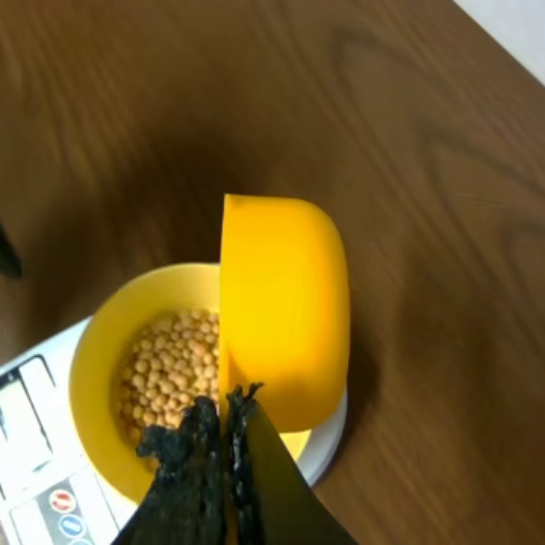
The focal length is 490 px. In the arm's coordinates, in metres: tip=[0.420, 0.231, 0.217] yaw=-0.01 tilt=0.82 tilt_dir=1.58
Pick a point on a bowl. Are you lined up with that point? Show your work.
Bowl: pixel (176, 288)
Going straight down, the gripper lands at: (217, 464)
Error right in the image ≈ -0.022 m
Error up in the image ≈ 0.087 m
Image right, in the arm's axes = (cos(yaw), sin(yaw)) = (cos(-0.01), sin(-0.01)) = (1.000, -0.010)
Image up, in the arm's axes = (-sin(yaw), cos(yaw)) = (0.010, 1.000)
Move = error right * image right + error up * image up = -0.022 * (1.000, -0.010) + 0.087 * (0.010, 1.000) = (-0.021, 0.087) m
Target = tip + move = (0.420, 0.231) + (-0.021, 0.087) = (0.399, 0.318) m
Distance to move = sqrt((-0.021)^2 + 0.087^2) = 0.089 m
Lined up (within 0.02 m)? 0.089 >= 0.02, so no
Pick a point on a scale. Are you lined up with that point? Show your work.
Scale: pixel (61, 507)
Going straight down, the gripper lands at: (217, 464)
Error right in the image ≈ -0.089 m
Error up in the image ≈ -0.024 m
Image right, in the arm's axes = (cos(yaw), sin(yaw)) = (cos(-0.01), sin(-0.01)) = (1.000, -0.010)
Image up, in the arm's axes = (-sin(yaw), cos(yaw)) = (0.010, 1.000)
Move = error right * image right + error up * image up = -0.089 * (1.000, -0.010) + (-0.024) * (0.010, 1.000) = (-0.089, -0.023) m
Target = tip + move = (0.420, 0.231) + (-0.089, -0.023) = (0.331, 0.208) m
Distance to move = sqrt((-0.089)^2 + (-0.023)^2) = 0.092 m
Lined up (within 0.02 m)? 0.092 >= 0.02, so no
